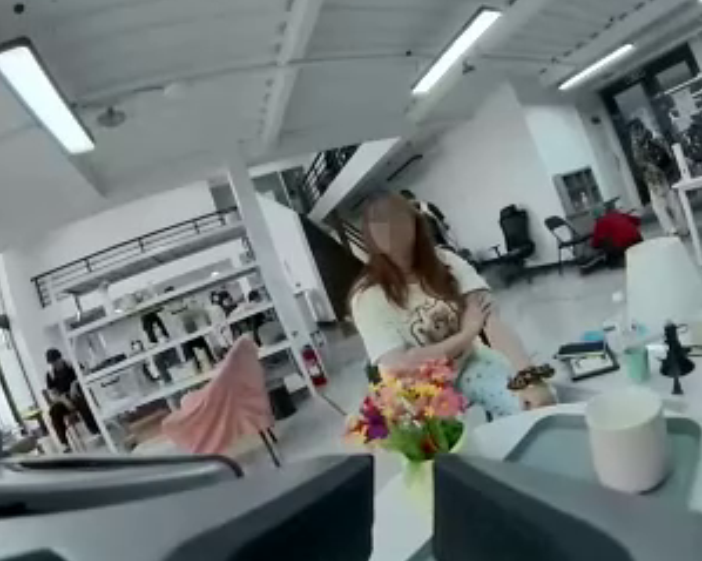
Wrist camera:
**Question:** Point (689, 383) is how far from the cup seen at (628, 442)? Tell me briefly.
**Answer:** Roughly 69 cm.

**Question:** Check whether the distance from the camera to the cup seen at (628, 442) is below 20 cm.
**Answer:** no

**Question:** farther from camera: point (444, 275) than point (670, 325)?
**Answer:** yes

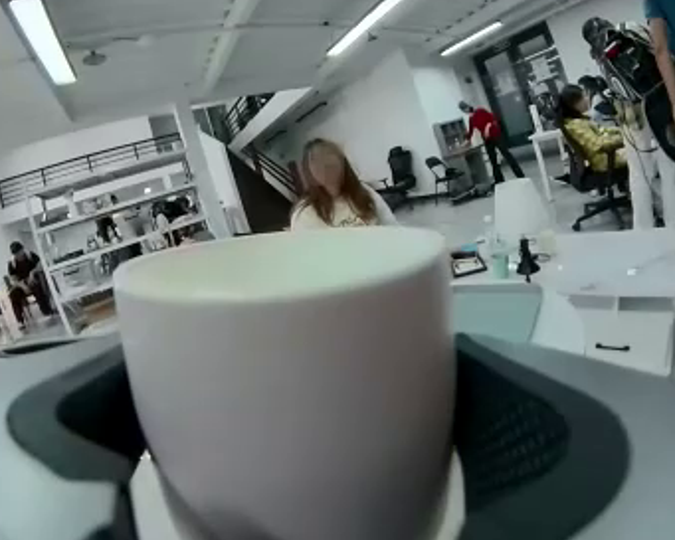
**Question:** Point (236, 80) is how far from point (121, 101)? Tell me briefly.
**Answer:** Roughly 169 cm.

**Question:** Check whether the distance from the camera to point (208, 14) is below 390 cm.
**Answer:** yes

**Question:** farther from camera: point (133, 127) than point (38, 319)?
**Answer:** yes

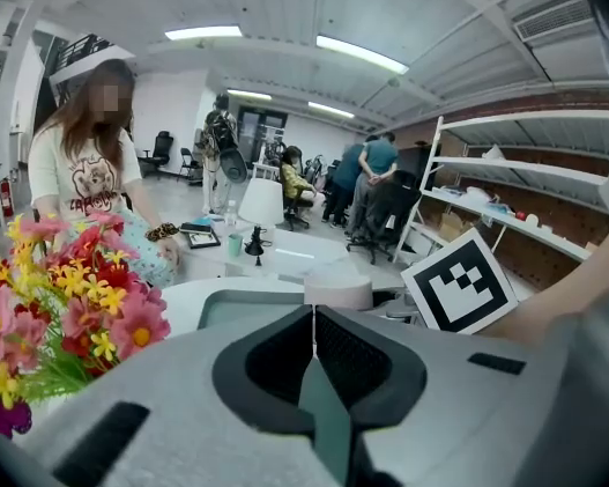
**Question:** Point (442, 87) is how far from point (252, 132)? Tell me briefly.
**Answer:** Roughly 492 cm.

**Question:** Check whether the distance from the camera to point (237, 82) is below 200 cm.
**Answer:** no

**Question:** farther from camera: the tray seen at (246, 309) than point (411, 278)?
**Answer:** yes

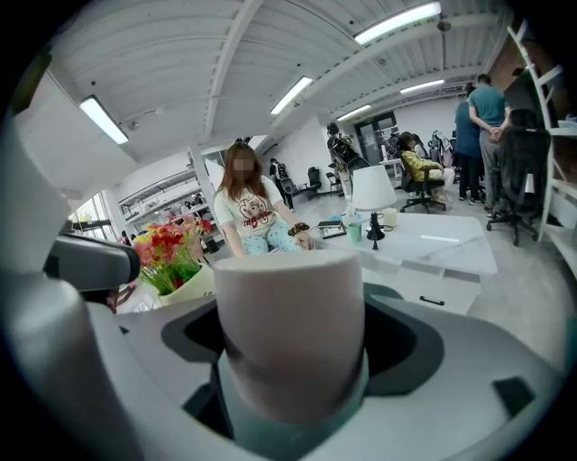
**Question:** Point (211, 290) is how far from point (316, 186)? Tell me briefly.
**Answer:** Roughly 508 cm.

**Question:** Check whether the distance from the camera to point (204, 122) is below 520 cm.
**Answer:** yes

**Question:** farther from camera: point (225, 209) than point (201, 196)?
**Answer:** no

